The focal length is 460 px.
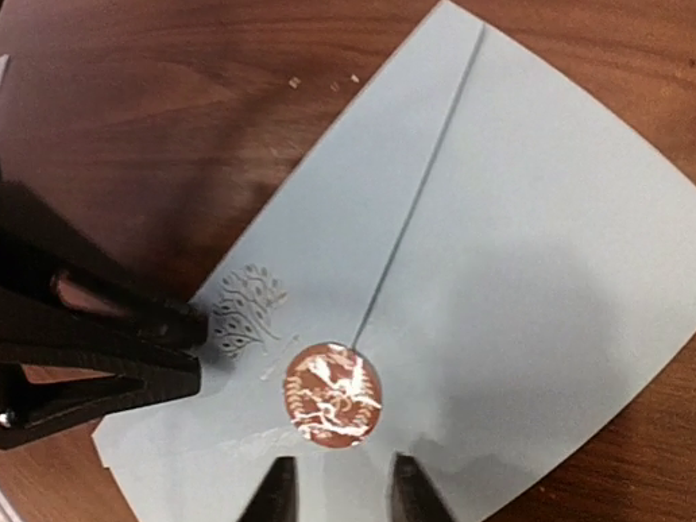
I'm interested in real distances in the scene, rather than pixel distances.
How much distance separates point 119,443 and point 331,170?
142 mm

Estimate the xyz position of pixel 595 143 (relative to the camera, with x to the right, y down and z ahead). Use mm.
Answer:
(63, -29, 102)

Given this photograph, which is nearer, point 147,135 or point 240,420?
point 240,420

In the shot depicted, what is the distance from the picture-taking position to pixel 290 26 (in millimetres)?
146

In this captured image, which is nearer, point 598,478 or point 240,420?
point 598,478

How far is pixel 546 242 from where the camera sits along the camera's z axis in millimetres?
106

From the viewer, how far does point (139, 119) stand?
0.178m

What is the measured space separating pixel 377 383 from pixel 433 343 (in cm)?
1.9

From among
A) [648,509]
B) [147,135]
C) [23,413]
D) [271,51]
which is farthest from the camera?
[147,135]

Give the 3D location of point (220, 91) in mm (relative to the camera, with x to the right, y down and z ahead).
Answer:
(-47, -63, 158)

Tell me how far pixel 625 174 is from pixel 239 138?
4.76 inches

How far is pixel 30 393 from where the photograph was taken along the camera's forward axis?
117 mm

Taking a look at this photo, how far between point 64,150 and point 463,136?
205 millimetres

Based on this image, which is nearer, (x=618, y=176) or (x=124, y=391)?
(x=618, y=176)

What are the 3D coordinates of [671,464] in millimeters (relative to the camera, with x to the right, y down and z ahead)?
(80, 52, 86)

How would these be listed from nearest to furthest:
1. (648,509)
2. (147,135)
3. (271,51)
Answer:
(648,509)
(271,51)
(147,135)

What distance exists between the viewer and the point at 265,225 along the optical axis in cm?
14.2

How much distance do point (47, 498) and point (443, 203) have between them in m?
0.258

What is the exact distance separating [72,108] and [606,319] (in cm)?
25.9

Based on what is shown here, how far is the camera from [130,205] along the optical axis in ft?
0.573

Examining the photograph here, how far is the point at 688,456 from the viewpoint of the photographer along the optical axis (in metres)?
0.084

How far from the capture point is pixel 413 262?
0.120 metres

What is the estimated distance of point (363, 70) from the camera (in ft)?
0.433
